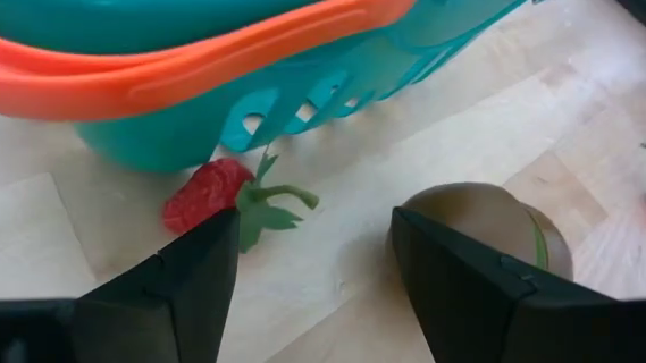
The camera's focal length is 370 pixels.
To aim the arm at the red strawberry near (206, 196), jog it 3.6 centimetres to the left and 0.4 centimetres up.
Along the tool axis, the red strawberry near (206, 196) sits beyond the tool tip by 1.2 centimetres.
